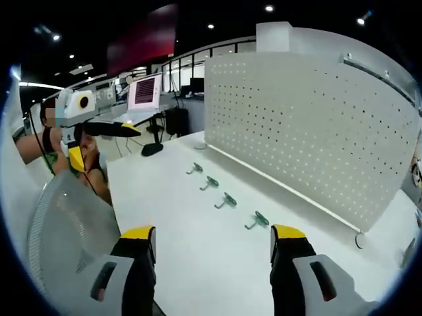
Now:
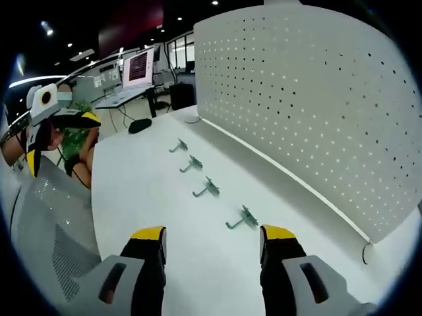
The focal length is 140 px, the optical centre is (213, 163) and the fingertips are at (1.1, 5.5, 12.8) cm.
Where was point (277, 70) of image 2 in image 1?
[275, 100]
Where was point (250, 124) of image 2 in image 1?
[252, 150]
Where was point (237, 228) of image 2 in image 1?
[253, 229]
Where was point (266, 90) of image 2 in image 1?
[265, 121]
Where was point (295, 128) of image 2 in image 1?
[289, 151]
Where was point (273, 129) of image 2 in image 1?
[272, 153]
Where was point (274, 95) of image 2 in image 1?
[272, 125]
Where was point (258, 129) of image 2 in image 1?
[259, 154]
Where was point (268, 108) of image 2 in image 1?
[267, 136]
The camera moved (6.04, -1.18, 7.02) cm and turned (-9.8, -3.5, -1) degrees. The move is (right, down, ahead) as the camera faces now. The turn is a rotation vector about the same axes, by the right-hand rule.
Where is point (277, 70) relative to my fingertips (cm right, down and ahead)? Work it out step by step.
Same point in image 1: (275, 100)
Lens distortion: too large to triangulate
Depth: about 20.3 cm
Right of the camera: about 12.3 cm
Down from the camera: about -17.7 cm
From the fingertips = (right, down, depth) - fingertips = (12.3, -17.7, 20.3) - (1.1, 5.5, 12.8) = (11.2, -23.2, 7.5) cm
Is that point where the fingertips would close? no
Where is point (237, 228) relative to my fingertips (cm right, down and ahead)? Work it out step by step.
Same point in image 1: (253, 229)
Lens distortion: too large to triangulate
Depth: about 20.7 cm
Right of the camera: about 3.9 cm
Down from the camera: about 10.7 cm
From the fingertips = (right, down, depth) - fingertips = (3.9, 10.7, 20.7) - (1.1, 5.5, 12.8) = (2.8, 5.2, 7.9) cm
Is that point where the fingertips would close? no
